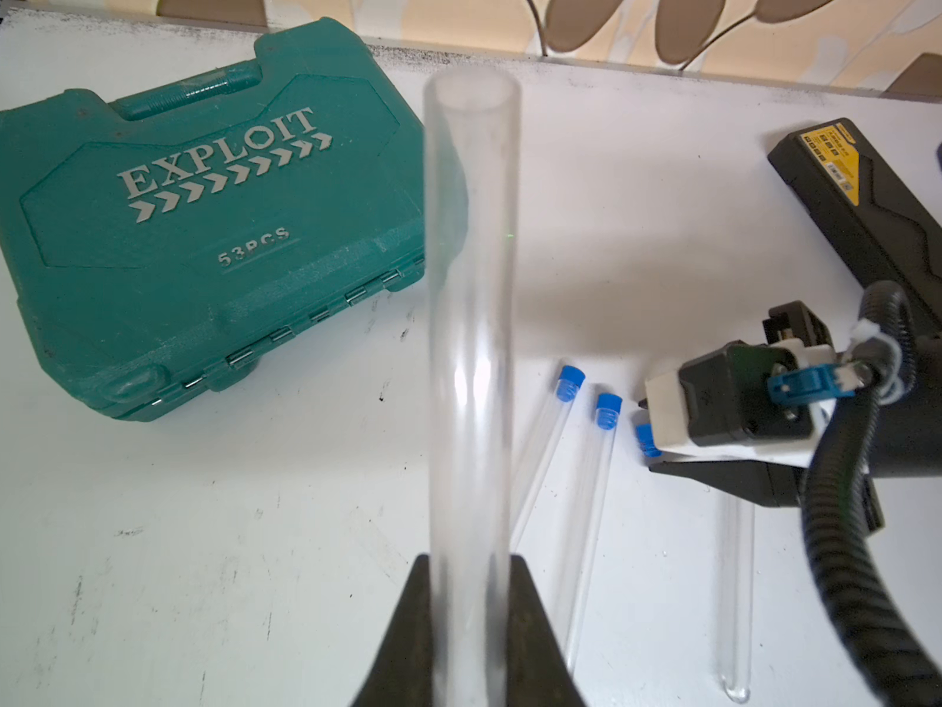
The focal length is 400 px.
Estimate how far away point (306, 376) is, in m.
0.25
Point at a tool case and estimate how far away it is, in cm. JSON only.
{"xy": [199, 232], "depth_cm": 21.8}
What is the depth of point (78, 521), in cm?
21.1
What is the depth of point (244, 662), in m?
0.20
